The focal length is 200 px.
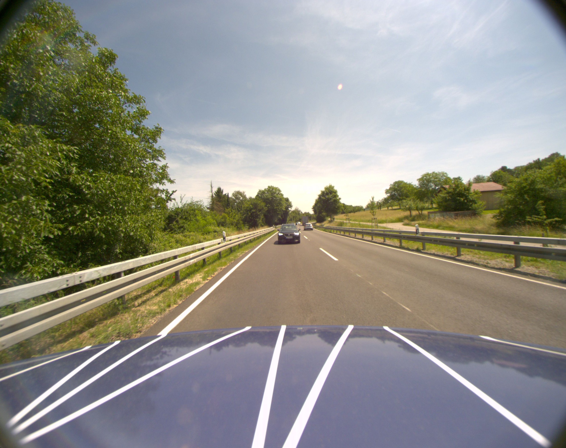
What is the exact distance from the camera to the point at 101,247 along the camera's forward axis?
27.7 ft

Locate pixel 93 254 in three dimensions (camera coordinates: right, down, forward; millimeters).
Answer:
(-7725, 1152, 8067)

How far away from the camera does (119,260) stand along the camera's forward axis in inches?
384

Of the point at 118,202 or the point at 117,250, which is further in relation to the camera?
the point at 117,250

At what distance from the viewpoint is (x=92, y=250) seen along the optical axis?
8.92 meters

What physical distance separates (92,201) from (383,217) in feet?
155

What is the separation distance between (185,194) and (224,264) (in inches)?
903

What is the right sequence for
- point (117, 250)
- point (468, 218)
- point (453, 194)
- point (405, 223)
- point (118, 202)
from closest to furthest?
point (118, 202) < point (117, 250) < point (468, 218) < point (453, 194) < point (405, 223)

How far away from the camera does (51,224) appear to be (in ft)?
22.6

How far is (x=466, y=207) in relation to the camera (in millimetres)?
25847

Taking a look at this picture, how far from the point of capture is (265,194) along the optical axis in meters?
69.3

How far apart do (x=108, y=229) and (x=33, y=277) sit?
2336 millimetres

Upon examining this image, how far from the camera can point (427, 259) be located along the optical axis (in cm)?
844

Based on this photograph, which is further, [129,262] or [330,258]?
[129,262]

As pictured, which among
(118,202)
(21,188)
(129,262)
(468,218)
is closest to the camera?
(21,188)

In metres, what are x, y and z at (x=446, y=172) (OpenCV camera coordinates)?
(53.46, -17.42, 65.26)

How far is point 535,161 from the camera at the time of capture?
74.4m

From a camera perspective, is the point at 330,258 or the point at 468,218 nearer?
the point at 330,258

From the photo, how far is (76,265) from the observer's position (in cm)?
827

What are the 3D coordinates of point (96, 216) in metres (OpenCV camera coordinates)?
(-6.82, -0.37, 7.21)

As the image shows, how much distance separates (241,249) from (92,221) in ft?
25.5

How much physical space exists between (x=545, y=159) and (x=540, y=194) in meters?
96.9

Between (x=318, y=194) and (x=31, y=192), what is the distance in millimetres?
53699
